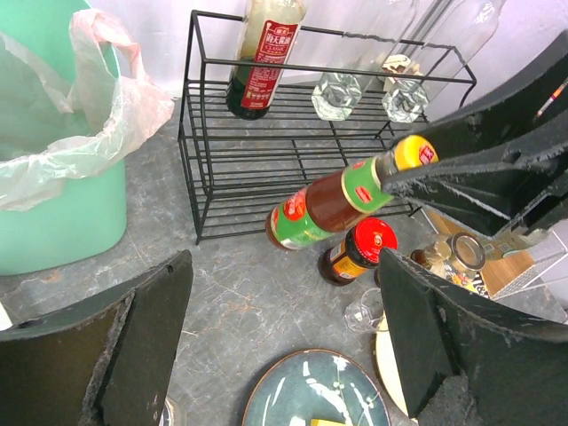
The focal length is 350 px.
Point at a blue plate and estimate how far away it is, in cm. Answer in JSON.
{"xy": [316, 383], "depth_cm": 48.6}
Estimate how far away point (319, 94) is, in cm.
53.1
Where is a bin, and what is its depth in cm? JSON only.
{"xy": [75, 225], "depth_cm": 37.4}
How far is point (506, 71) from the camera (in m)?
0.735
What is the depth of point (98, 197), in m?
0.350
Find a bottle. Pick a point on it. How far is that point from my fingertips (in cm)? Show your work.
Where the fingertips would meet: at (283, 259), depth ≈ 14.9 cm
Bottle: at (330, 206), depth ≈ 29.2 cm
Forward = object depth - fingertip depth = 29.2 - 14.9 = 14.3 cm
Right of the fingertips ≈ 3.7 cm
Down from the fingertips ≈ -2.6 cm
Distance = √(forward² + right² + down²) = √(14.3² + 3.7² + (-2.6)²) = 15.0 cm
